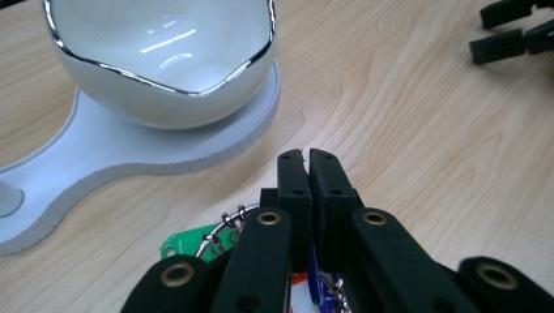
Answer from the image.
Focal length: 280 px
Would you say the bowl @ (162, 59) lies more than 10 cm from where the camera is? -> yes
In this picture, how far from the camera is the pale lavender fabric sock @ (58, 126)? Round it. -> I don't see the pale lavender fabric sock anywhere in the frame.
